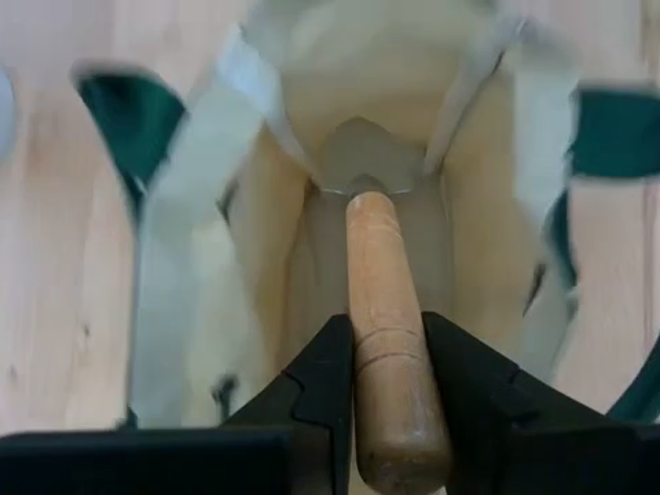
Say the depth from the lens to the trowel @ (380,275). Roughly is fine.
10 cm.

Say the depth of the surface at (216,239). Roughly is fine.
14 cm.

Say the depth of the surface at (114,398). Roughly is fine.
26 cm.

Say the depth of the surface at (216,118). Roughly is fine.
13 cm.

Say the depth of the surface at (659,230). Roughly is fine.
24 cm.

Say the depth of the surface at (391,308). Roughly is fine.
9 cm.

